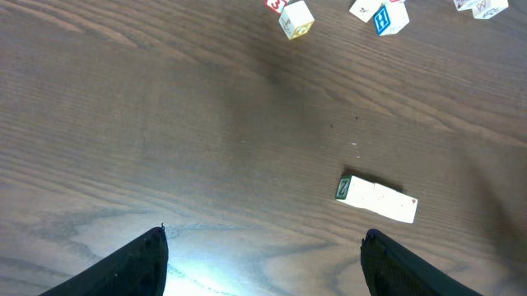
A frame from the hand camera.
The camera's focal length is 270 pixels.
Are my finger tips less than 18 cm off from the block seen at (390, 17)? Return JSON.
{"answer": false}

